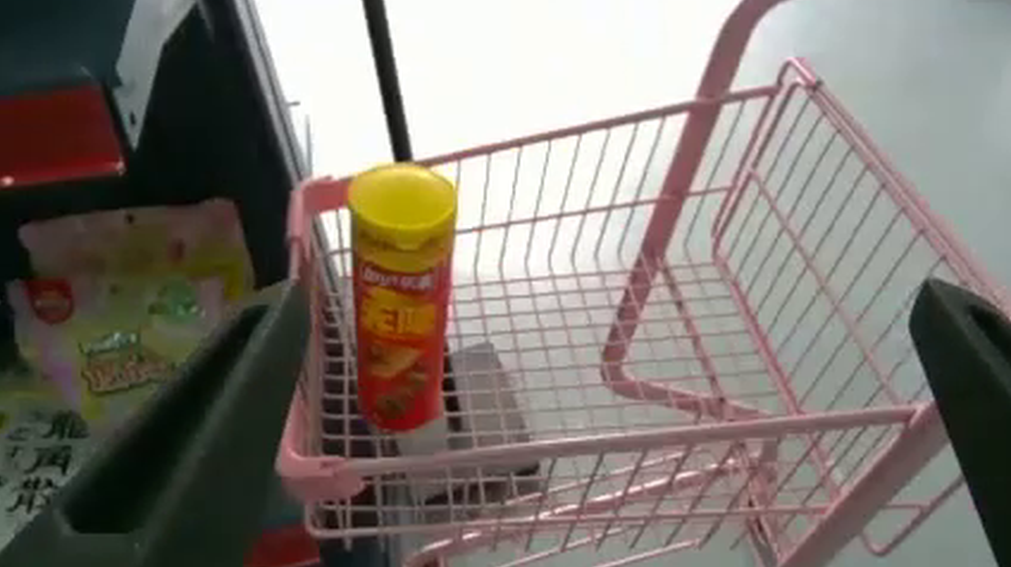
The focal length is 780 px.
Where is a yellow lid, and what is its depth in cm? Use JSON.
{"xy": [401, 198], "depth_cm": 49.0}
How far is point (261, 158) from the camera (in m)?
0.71
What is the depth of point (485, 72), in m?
2.42
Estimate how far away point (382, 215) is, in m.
0.48
